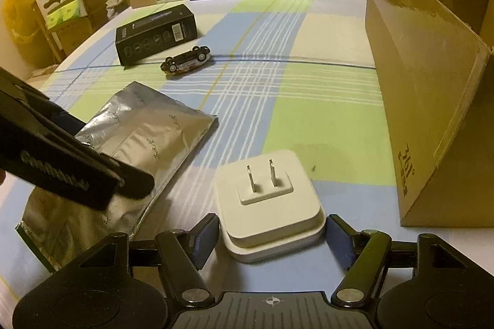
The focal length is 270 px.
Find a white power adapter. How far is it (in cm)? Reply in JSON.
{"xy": [268, 204], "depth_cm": 13.3}
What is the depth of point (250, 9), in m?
0.445
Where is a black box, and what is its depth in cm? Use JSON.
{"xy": [171, 27], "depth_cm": 34.3}
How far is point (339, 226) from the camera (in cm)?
11.5
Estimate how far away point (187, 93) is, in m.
0.284
